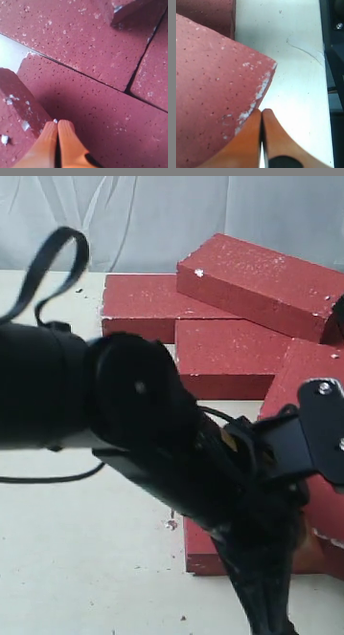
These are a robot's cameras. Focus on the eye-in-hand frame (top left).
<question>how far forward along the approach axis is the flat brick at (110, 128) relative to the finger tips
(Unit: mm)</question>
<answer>Approximately 67 mm.</answer>
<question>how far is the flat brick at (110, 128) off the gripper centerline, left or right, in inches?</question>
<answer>Right: 2.1 in.</answer>
